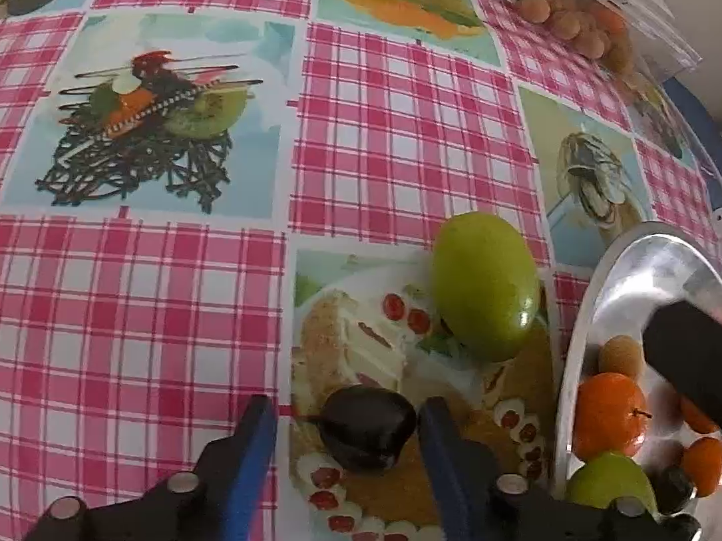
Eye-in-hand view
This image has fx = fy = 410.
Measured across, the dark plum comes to 3cm.
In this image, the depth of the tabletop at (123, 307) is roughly 12cm.
